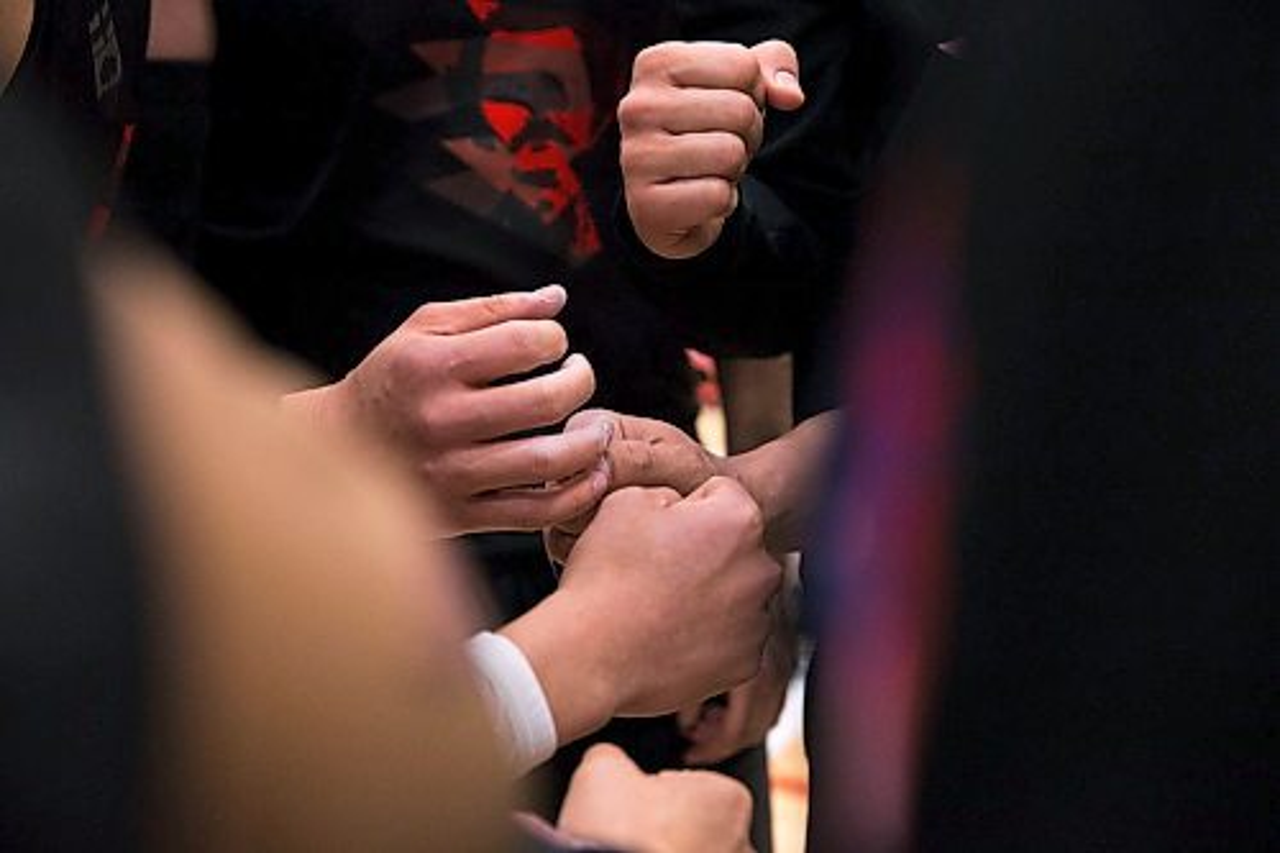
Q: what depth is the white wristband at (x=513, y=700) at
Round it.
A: ~53 inches
